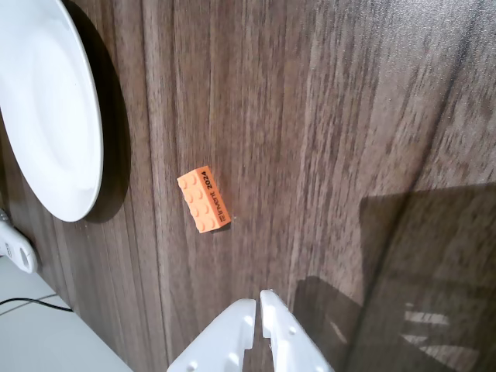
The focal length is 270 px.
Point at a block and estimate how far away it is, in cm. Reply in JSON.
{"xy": [204, 199], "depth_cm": 15.2}
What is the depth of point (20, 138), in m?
0.282
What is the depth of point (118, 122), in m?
0.204
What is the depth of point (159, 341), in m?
0.256
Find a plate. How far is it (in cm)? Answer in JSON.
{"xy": [48, 108], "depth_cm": 24.8}
